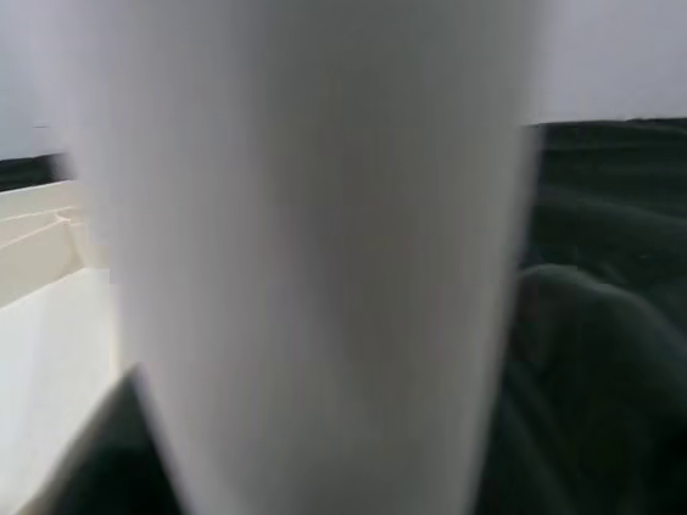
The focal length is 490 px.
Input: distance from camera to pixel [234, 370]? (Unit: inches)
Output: Somewhere near 2.9 inches.
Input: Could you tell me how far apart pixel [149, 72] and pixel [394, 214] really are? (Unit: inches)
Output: approx 2.4 inches
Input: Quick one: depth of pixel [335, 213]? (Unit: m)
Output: I'd say 0.075 metres.
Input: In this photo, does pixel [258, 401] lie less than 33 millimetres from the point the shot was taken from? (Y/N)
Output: N
